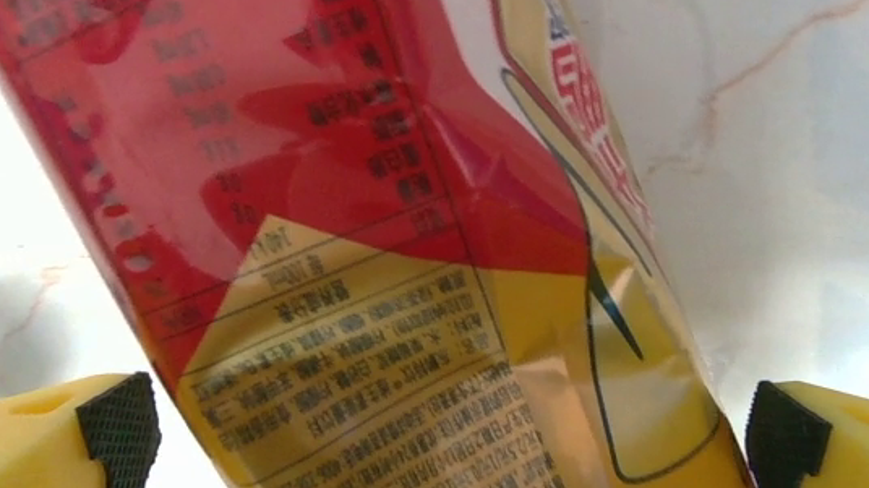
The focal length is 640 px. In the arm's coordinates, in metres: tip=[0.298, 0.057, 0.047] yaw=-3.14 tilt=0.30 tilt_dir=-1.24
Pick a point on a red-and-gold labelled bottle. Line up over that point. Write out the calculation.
Red-and-gold labelled bottle: at (415, 214)
Going straight down, the gripper lands at: (453, 407)
Offset right in the image ≈ -0.002 m
Offset up in the image ≈ 0.035 m
Image right, in the arm's axes = (cos(yaw), sin(yaw)) = (cos(-3.14), sin(-3.14)) = (-1.000, -0.002)
Image up, in the arm's axes = (-sin(yaw), cos(yaw)) = (0.002, -1.000)
Move = offset right * image right + offset up * image up = -0.002 * (-1.000, -0.002) + 0.035 * (0.002, -1.000) = (0.002, -0.035) m
Goal = tip + move = (0.298, 0.057) + (0.002, -0.035) = (0.300, 0.022) m
Distance to move = sqrt(0.002^2 + (-0.035)^2) = 0.035 m
Lined up already (within 0.02 m)? 0.035 >= 0.02, so no
